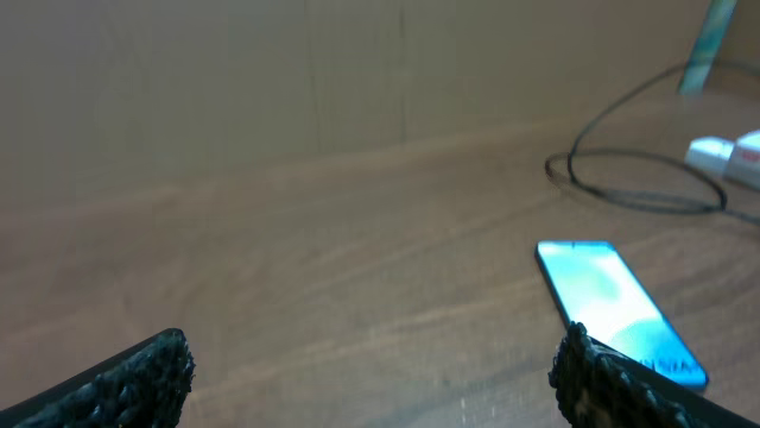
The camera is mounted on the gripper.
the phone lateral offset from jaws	Right 185 mm.
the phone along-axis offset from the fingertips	186 mm.
